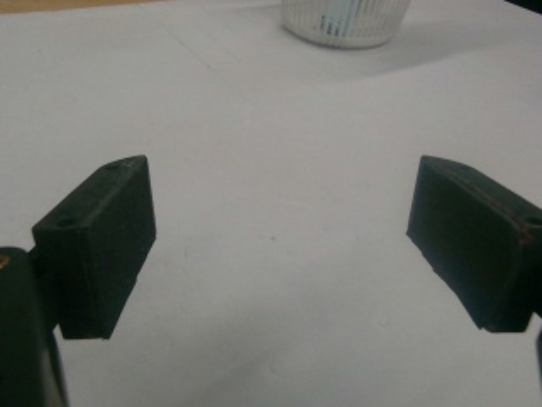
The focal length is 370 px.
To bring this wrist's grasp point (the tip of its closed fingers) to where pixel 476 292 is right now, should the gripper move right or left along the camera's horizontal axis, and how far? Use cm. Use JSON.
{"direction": "right", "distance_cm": 4.4}

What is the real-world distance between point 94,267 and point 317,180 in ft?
0.517

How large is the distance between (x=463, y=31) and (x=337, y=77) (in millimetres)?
241

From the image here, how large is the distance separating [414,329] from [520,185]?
0.479ft

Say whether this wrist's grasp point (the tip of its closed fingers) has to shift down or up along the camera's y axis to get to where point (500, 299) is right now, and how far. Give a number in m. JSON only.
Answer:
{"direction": "down", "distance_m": 0.025}

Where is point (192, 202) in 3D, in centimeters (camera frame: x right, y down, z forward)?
(-4.1, 0.0, 19.0)

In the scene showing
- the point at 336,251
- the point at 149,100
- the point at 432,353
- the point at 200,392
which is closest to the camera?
the point at 200,392

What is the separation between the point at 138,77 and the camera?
27.1 centimetres

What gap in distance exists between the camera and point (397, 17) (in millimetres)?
356

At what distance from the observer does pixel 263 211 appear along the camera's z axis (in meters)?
0.192

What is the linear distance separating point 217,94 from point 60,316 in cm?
22.0

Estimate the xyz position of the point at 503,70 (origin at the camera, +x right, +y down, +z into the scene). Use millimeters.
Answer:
(236, -135, 375)

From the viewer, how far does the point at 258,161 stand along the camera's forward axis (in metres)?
0.220

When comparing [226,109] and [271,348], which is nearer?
[271,348]

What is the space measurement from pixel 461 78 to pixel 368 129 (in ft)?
0.500

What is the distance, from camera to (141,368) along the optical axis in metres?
0.129

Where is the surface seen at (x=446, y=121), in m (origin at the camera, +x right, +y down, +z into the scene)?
(0.135, -0.063, 0.285)

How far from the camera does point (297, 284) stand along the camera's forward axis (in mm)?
163

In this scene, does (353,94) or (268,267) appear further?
(353,94)

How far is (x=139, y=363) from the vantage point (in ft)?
0.428

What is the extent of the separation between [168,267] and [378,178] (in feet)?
0.440

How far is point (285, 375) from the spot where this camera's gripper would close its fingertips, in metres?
0.073

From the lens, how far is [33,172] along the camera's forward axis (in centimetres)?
18.9

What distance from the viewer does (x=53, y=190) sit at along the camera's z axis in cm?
18.2

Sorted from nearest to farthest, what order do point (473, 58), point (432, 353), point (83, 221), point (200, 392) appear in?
point (83, 221) → point (200, 392) → point (432, 353) → point (473, 58)

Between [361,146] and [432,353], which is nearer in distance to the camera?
[432,353]

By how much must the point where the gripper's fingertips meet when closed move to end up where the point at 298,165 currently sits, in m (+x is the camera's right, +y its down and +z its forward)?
(0.014, -0.018, 0.115)
